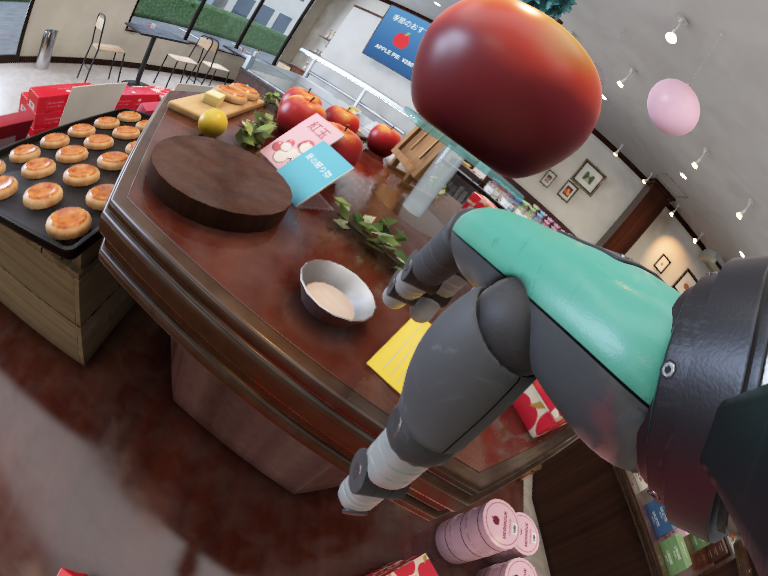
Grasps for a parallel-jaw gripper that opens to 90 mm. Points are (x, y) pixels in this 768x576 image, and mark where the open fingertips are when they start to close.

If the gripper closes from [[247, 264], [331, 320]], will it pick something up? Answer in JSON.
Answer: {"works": false, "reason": "finger_hits_object"}

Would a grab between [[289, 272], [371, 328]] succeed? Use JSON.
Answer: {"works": true}

